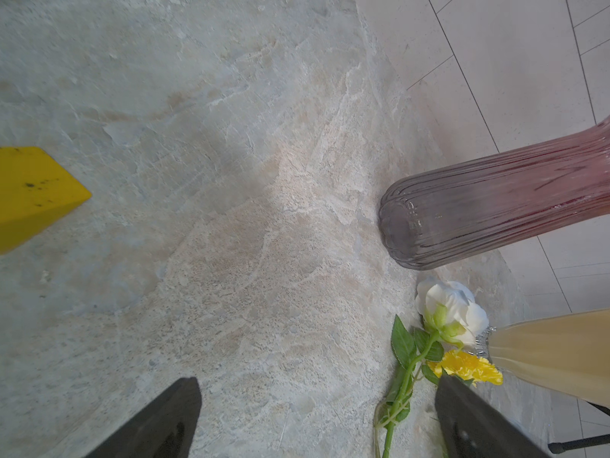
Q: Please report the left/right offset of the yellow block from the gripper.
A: From here, 118 millimetres left.
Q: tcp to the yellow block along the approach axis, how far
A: About 37 millimetres along the axis.
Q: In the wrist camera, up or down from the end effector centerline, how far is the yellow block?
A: 58 millimetres up in the tool frame.
